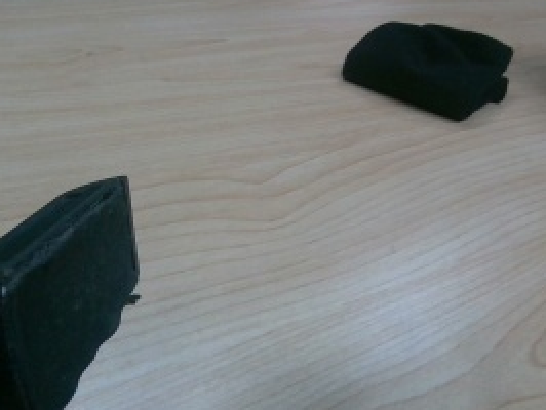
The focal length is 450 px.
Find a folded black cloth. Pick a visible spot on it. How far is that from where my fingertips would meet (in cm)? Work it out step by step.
Where the fingertips would meet: at (341, 212), depth: about 11.4 cm
Folded black cloth: at (427, 66), depth: about 26.7 cm
Forward = object depth - fingertip depth = 26.7 - 11.4 = 15.3 cm
Right of the fingertips: about 6.5 cm
Down from the fingertips: about -7.7 cm
Distance = sqrt(forward^2 + right^2 + down^2) = sqrt(15.3^2 + 6.5^2 + (-7.7)^2) = 18.3 cm
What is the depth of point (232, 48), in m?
0.32
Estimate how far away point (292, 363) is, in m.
0.14
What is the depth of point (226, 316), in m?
0.15
